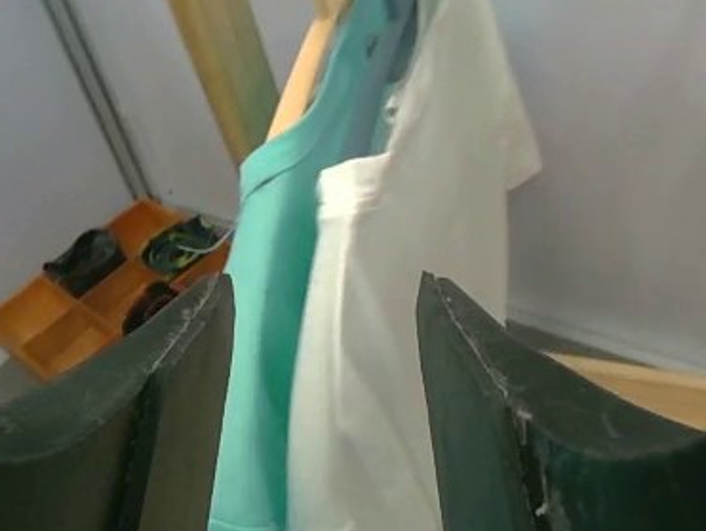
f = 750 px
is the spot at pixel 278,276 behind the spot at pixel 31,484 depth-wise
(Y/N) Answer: Y
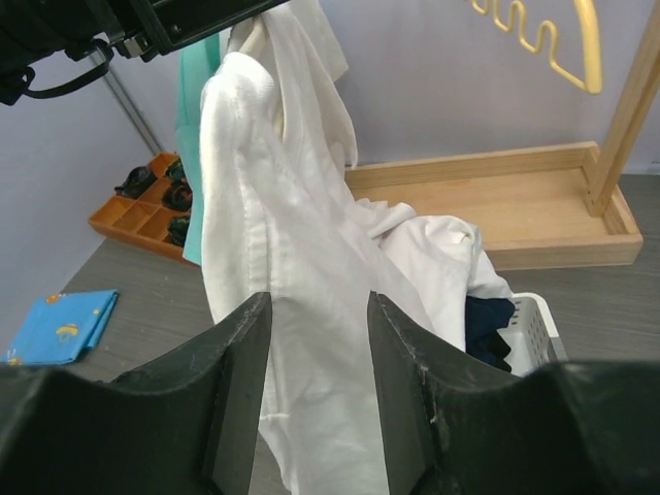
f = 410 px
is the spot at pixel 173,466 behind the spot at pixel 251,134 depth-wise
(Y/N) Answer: N
